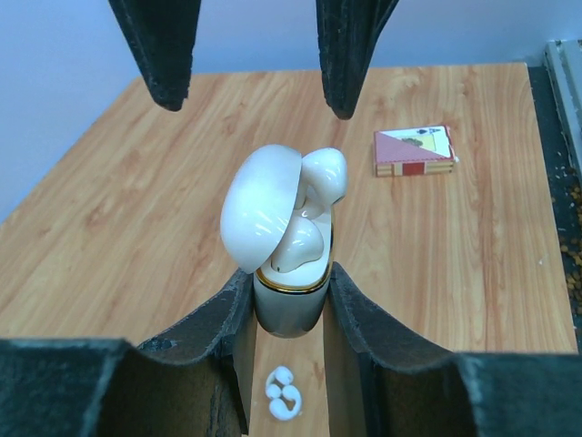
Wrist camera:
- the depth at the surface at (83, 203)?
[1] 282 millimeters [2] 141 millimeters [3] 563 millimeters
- 3
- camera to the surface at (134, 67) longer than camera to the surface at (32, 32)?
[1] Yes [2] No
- 1
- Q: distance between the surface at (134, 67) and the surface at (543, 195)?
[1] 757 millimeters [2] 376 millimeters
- 1
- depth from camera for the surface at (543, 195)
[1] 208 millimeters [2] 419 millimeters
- 2
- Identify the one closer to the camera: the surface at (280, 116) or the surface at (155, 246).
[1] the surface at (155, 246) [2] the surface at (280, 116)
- 1
